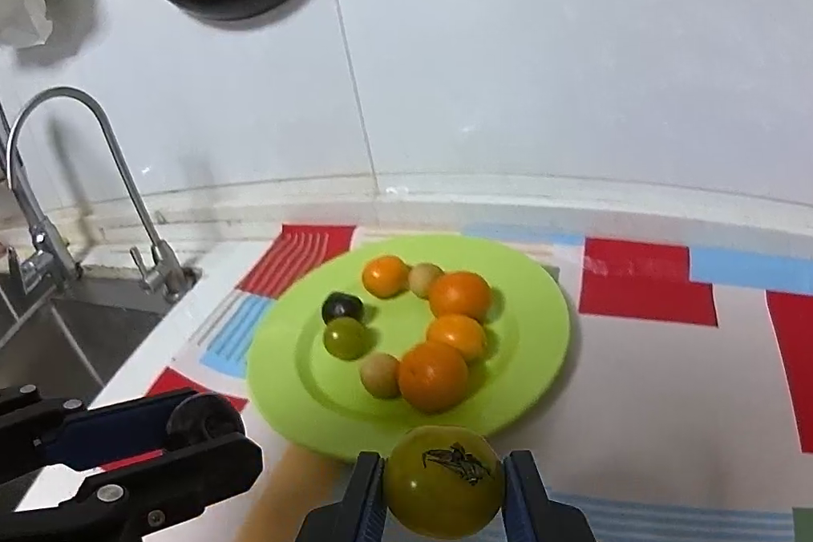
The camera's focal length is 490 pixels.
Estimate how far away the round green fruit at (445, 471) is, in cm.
11.2
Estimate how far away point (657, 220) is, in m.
0.354
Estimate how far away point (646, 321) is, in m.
0.324
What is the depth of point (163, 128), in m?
0.449
